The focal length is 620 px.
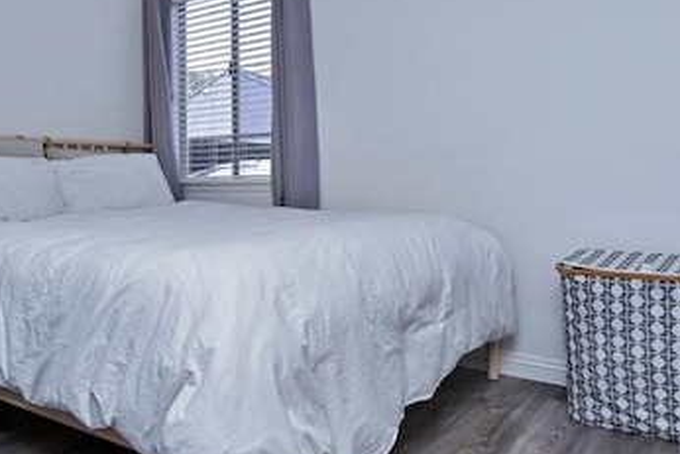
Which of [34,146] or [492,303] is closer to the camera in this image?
[492,303]

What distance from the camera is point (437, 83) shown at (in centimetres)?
277

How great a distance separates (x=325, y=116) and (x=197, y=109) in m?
1.05

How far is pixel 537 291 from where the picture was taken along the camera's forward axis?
8.51 ft

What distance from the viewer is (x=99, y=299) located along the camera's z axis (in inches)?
57.1

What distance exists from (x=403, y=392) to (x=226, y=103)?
2.42 m

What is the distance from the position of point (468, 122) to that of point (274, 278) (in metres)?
1.61

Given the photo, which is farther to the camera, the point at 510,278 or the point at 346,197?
the point at 346,197

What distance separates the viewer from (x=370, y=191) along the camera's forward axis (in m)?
3.01

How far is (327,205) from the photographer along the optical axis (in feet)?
10.4

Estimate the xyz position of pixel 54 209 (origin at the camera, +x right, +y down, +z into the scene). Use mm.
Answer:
(-1278, -83, 2698)

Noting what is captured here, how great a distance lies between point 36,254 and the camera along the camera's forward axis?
1.68 m

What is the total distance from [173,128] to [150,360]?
8.62 ft

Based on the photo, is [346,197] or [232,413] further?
[346,197]

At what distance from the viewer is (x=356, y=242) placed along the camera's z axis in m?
1.74

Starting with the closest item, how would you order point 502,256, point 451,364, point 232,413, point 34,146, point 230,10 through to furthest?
point 232,413
point 451,364
point 502,256
point 34,146
point 230,10

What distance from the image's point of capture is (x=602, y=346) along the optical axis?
2.10 m

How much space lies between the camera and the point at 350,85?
9.95 ft

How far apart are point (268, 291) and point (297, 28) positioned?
208 centimetres

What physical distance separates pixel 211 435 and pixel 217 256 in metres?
0.41

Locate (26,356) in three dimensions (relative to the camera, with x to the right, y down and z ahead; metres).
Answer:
(-0.83, 0.34, 1.62)

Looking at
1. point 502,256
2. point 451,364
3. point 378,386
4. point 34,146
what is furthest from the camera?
point 34,146

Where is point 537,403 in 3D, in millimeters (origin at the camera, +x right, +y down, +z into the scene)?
(720, 639, 2366)
